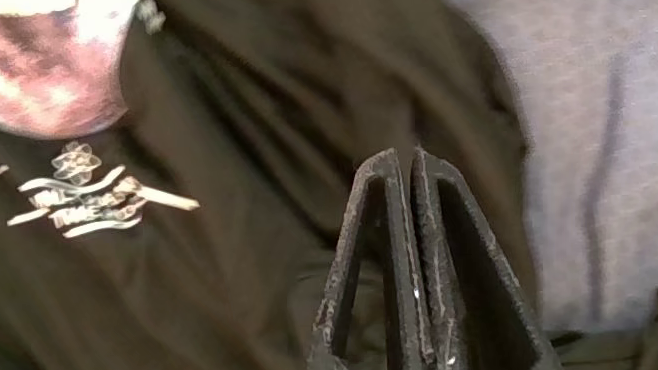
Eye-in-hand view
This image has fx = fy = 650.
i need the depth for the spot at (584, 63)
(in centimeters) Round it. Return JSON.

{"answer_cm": 24}

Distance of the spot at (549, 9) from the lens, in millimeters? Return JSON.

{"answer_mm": 245}

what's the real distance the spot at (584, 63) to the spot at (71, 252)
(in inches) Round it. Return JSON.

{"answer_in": 10}

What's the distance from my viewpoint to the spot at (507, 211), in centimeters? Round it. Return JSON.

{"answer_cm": 24}

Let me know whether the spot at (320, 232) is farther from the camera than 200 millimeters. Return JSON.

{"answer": true}

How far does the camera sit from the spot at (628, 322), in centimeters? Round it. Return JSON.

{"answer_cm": 25}

